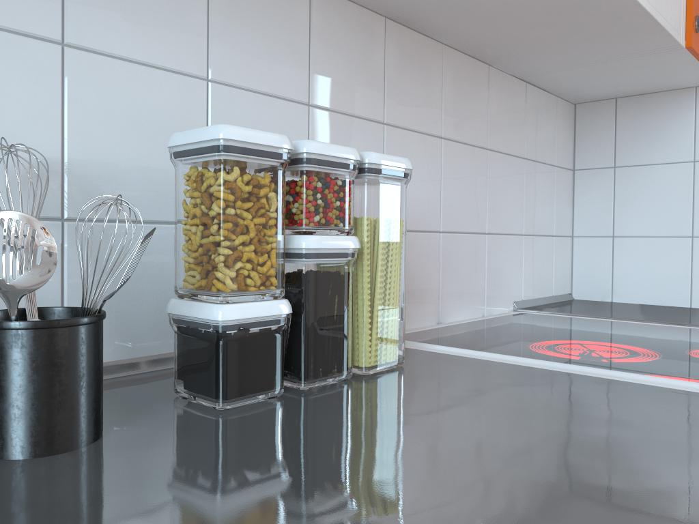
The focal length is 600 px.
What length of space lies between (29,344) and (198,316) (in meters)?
0.16

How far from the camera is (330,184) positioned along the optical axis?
0.65 m

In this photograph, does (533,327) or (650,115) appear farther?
(650,115)

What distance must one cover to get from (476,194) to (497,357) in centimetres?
54

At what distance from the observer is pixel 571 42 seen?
3.88ft

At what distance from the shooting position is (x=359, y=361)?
0.71m

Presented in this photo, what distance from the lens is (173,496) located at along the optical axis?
368 mm

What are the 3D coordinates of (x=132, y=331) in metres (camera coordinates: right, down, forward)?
(-0.23, 0.09, 0.71)

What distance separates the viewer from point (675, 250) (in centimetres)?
153

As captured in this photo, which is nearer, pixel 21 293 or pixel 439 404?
pixel 21 293

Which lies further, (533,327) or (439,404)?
(533,327)

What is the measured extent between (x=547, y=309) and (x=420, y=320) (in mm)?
439

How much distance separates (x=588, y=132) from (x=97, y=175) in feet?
4.63

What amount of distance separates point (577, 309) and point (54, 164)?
47.6 inches

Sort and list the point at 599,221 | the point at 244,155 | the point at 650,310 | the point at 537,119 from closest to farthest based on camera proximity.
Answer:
the point at 244,155 < the point at 650,310 < the point at 537,119 < the point at 599,221

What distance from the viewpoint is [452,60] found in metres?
1.22

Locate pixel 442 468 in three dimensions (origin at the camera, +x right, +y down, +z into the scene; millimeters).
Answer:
(77, 147, 418)

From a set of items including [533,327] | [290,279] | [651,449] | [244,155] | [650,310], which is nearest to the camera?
[651,449]

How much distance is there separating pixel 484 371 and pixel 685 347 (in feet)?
1.33

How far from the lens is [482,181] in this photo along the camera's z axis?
1.32m

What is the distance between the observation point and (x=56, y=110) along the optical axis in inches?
25.1

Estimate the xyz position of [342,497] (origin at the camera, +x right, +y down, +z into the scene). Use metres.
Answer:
(0.01, 0.15, 0.37)

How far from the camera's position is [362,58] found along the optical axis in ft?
3.31
